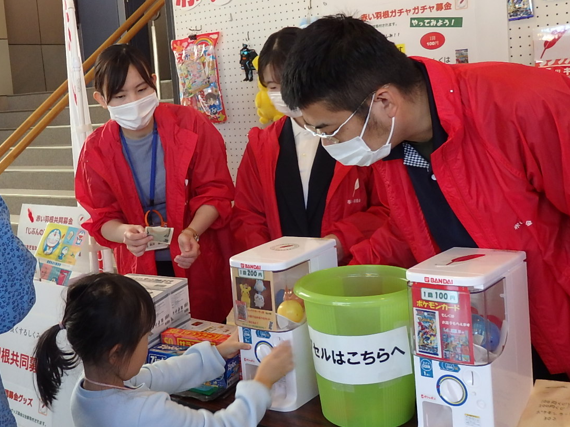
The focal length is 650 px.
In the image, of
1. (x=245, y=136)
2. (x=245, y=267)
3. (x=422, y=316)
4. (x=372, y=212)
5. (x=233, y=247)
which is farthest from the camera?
(x=245, y=136)

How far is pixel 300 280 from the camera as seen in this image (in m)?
1.35

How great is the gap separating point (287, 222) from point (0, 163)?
8.48 feet

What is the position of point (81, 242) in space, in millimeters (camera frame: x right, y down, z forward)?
(-751, 106, 2368)

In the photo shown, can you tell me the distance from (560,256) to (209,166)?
1.30 metres

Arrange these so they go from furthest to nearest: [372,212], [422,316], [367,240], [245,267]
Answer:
[372,212], [367,240], [245,267], [422,316]

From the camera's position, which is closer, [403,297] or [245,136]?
[403,297]

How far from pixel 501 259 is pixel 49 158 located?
5.28 meters

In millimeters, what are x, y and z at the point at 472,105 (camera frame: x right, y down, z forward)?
(372, -219, 1347)

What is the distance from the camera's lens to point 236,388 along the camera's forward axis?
4.53 feet

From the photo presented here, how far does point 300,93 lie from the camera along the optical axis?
1.32m

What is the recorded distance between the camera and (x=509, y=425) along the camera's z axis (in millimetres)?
1200

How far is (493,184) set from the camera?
4.48 feet

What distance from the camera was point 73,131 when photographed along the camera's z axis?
2764 millimetres

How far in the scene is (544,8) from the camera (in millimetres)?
2219

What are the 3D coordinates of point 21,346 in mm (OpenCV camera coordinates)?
(-911, 461, 2212)

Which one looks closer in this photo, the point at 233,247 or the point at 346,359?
the point at 346,359

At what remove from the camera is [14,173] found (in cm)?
583

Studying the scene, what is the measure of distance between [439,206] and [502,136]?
8.5 inches

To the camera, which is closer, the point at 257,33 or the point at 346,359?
the point at 346,359

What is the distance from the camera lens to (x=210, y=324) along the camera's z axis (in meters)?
1.69

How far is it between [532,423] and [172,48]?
2.44 metres

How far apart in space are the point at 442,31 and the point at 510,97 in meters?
1.17
